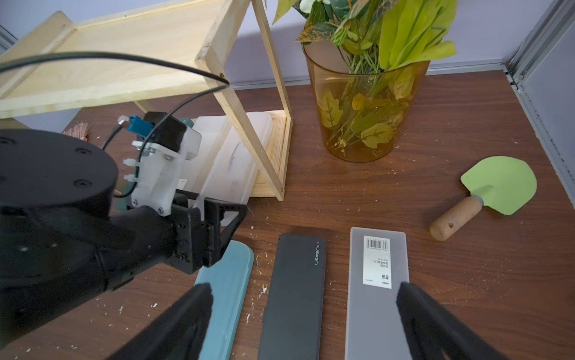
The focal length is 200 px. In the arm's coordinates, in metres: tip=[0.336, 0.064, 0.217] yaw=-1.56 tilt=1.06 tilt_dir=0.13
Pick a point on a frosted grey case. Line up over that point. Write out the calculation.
Frosted grey case: pixel (374, 329)
Where the gripper would land: (326, 314)
Error right in the image ≈ 0.054 m
Error up in the image ≈ -0.014 m
Image right, in the arm's axes = (cos(yaw), sin(yaw)) = (cos(-1.56), sin(-1.56)) = (0.011, -1.000)
Image up, in the arm's axes = (-sin(yaw), cos(yaw)) = (1.000, 0.011)
Move = error right × image right + error up × image up = 0.054 × (0.011, -1.000) + (-0.014) × (1.000, 0.011) = (-0.013, -0.054) m
New position = tip + move = (0.336, 0.064) + (-0.013, -0.054) = (0.323, 0.010) m
Length of the move = √((-0.013)² + (-0.054)²) = 0.056 m
Lined up to begin with (within 0.02 m)? 0.056 ≥ 0.02, so no
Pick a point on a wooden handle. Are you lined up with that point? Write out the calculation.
Wooden handle: pixel (460, 214)
Where the gripper would land: (326, 314)
Error right in the image ≈ 0.182 m
Error up in the image ≈ 0.103 m
Image right, in the arm's axes = (cos(yaw), sin(yaw)) = (cos(-1.56), sin(-1.56)) = (0.011, -1.000)
Image up, in the arm's axes = (-sin(yaw), cos(yaw)) = (1.000, 0.011)
Move = error right × image right + error up × image up = 0.182 × (0.011, -1.000) + 0.103 × (1.000, 0.011) = (0.105, -0.181) m
New position = tip + move = (0.336, 0.064) + (0.105, -0.181) = (0.441, -0.117) m
Length of the move = √(0.105² + (-0.181)²) = 0.209 m
Lined up (within 0.02 m)? 0.209 ≥ 0.02, so no
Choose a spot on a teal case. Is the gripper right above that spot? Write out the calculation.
Teal case: pixel (226, 276)
Where the gripper would land: (326, 314)
Error right in the image ≈ -0.141 m
Error up in the image ≈ 0.042 m
Image right, in the arm's axes = (cos(yaw), sin(yaw)) = (cos(-1.56), sin(-1.56)) = (0.011, -1.000)
Image up, in the arm's axes = (-sin(yaw), cos(yaw)) = (1.000, 0.011)
Move = error right × image right + error up × image up = -0.141 × (0.011, -1.000) + 0.042 × (1.000, 0.011) = (0.040, 0.141) m
New position = tip + move = (0.336, 0.064) + (0.040, 0.141) = (0.376, 0.205) m
Length of the move = √(0.040² + 0.141²) = 0.147 m
Lined up (within 0.02 m)? 0.147 ≥ 0.02, so no
